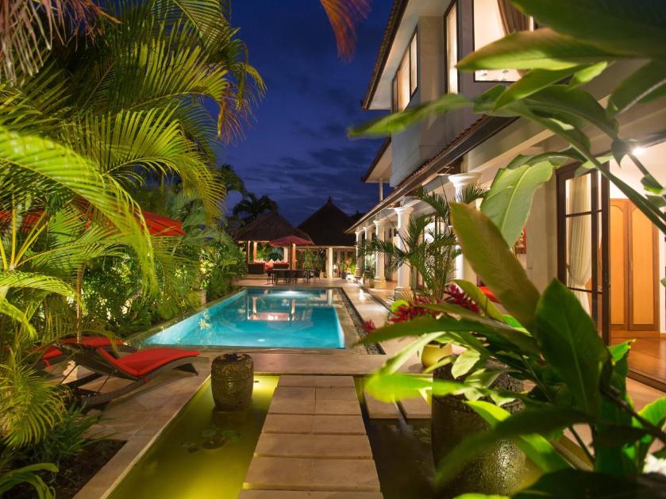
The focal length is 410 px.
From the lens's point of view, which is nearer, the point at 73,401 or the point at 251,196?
the point at 73,401

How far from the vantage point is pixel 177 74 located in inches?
99.1

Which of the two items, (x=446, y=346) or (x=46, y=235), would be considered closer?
(x=46, y=235)

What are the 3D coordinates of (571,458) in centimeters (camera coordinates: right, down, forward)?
(181, 158, 317)

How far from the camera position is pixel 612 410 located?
0.94m

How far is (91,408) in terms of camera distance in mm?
3806

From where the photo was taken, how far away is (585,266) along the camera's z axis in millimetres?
5892

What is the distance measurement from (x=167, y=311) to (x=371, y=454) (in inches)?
73.6

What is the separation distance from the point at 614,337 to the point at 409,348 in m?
7.82

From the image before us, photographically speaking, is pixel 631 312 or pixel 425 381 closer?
pixel 425 381

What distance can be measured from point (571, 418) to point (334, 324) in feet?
32.7

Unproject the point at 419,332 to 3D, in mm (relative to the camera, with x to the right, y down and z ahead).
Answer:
(190, 185, 910)

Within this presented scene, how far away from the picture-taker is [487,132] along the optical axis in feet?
17.8

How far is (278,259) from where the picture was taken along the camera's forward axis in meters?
34.1

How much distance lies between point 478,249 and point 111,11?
106 inches

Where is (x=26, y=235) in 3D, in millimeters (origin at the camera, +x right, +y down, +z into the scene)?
(-1972, -91, 2530)

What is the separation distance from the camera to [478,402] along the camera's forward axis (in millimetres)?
1241

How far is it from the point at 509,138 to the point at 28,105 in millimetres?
5359

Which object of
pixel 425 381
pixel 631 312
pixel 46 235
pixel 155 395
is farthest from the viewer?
pixel 631 312

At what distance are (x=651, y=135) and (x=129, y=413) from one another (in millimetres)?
4323

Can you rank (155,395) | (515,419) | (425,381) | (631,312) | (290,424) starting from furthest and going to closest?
1. (631,312)
2. (155,395)
3. (290,424)
4. (425,381)
5. (515,419)

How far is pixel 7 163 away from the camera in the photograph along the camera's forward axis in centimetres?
154

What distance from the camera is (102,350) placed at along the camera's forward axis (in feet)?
13.6
